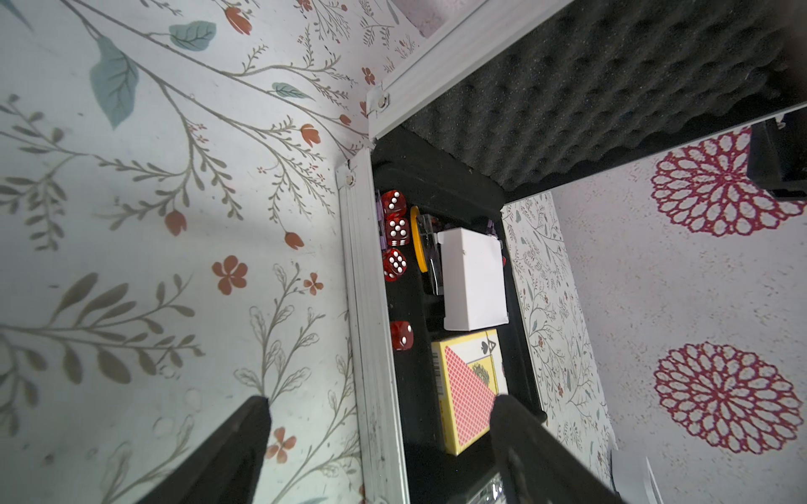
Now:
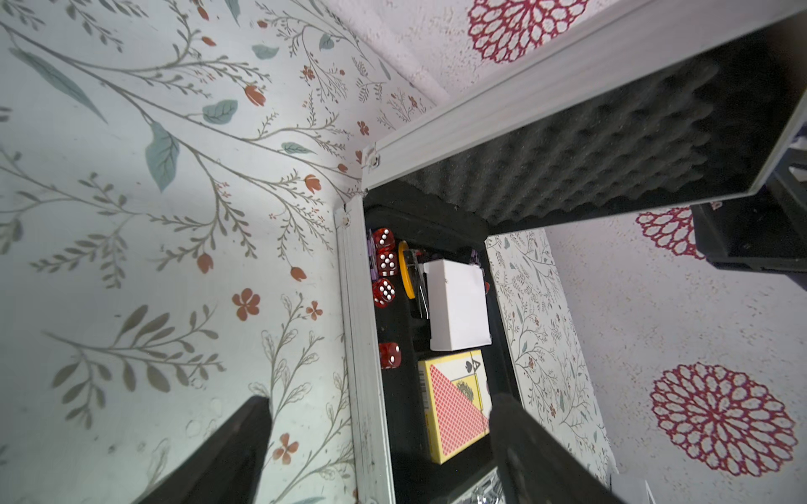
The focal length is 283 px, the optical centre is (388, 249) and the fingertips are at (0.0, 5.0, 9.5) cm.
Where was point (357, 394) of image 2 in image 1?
[363, 380]
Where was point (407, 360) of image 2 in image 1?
[419, 341]
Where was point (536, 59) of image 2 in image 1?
out of view
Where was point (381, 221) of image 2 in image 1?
[391, 182]
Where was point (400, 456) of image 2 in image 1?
[413, 448]
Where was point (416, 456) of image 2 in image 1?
[430, 447]
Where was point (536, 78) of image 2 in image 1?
out of view
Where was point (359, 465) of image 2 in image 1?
[366, 459]
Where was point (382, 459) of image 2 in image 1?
[394, 456]
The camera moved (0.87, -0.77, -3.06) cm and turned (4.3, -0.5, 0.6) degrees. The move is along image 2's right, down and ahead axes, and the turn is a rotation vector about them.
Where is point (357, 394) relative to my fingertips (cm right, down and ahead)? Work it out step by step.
Match in image 1: (363, 380)
Lens distortion: small, but non-square pixels can throw off triangulation
Depth by eye ≈ 18.6 cm
Right of the camera ≈ -2.1 cm
Down from the camera ≈ 8.9 cm
Offset = (right, down, depth) - fingertips = (-2.1, 8.9, 18.6) - (0.0, 5.0, 9.5) = (-2.1, 3.9, 9.1) cm
Would closing now pinch that exact spot? no
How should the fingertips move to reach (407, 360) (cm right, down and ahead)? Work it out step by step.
Match in image 1: (419, 341)
Lens distortion: small
Corrected for the turn = (419, 341) rotated by (-4.3, 0.5, -0.6) degrees = (424, 365)
Disparity in x = 424 - 407 = 17 px
Pixels from centre = 424 - 388 = 36 px
Depth = (focal length * move right - pixels from centre * move ahead) / disparity = (283 * 0.87 - 36 * (-3.06)) / 17 = (246.21 - (-110.16)) / 17 = 356.37 / 17 = 21.0 cm
Right of the camera ≈ 1.3 cm
Down from the camera ≈ 7.7 cm
Offset = (right, down, depth) - fingertips = (1.3, 7.7, 21.0) - (0.0, 5.0, 9.5) = (1.3, 2.7, 11.5) cm
Would closing now pinch that exact spot? no
